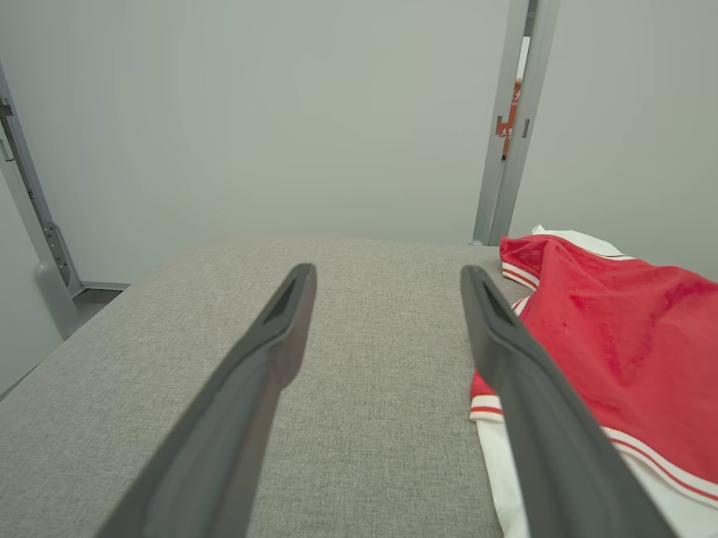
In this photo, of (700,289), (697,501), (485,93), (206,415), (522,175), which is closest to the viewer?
(206,415)

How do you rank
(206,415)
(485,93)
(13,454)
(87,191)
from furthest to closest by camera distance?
(87,191)
(485,93)
(13,454)
(206,415)

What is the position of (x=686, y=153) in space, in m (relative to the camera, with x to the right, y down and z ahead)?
(0.647, -0.228, 0.663)

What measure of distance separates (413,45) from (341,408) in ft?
2.050

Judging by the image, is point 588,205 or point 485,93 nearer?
point 485,93

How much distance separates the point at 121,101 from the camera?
2.325 feet

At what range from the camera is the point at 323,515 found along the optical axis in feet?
0.643

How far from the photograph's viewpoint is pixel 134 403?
259mm

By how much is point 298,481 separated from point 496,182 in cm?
67.7

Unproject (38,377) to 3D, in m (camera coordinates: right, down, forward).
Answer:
(-0.252, 0.086, 0.290)

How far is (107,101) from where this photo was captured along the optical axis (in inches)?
27.99

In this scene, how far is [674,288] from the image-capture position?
310 mm

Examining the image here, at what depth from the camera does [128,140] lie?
0.746 meters

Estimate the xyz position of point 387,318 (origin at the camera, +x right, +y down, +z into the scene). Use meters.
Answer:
(0.025, 0.045, 0.330)

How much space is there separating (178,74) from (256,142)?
18.3cm

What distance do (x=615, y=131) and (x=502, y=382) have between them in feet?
2.615

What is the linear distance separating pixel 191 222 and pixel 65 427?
2.118ft

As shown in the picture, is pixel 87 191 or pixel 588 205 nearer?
pixel 588 205

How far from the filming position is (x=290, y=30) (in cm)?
62.7

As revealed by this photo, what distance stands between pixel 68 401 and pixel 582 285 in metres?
0.429

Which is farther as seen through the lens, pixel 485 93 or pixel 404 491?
pixel 485 93

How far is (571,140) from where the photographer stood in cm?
67.4

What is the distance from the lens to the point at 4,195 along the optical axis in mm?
578
